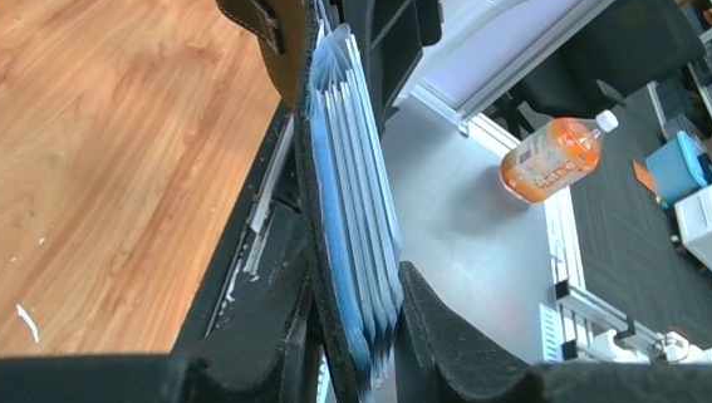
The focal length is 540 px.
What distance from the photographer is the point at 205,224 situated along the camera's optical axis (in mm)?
560

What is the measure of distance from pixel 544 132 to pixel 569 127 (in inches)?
1.67

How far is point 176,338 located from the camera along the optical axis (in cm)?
48.6

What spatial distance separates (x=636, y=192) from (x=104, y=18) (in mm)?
3859

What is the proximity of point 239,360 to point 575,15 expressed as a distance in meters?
0.87

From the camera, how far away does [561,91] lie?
2.42 m

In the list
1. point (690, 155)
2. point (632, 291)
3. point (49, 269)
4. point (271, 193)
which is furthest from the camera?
point (690, 155)

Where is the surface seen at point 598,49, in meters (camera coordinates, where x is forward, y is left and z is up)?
(2.499, -1.134, 0.711)

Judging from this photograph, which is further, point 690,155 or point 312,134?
point 690,155

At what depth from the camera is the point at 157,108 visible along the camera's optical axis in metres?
0.60

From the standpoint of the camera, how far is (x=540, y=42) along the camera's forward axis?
858 millimetres

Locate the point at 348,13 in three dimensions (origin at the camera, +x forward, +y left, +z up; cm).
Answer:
(17.2, 0.2, 6.0)

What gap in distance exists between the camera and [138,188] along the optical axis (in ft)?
1.76

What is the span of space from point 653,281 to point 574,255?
8.638 feet

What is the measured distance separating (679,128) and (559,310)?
14.736 feet

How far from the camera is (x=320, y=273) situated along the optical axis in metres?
0.11

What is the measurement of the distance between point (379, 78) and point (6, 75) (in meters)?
0.47

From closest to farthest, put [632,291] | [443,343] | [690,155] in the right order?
[443,343] < [632,291] < [690,155]

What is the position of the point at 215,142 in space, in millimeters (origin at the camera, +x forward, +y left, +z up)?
(620, 160, 67)

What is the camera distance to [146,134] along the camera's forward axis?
57.0 cm

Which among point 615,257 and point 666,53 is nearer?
point 666,53

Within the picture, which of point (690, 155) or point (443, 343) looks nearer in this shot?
point (443, 343)

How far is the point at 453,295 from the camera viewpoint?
0.72 meters
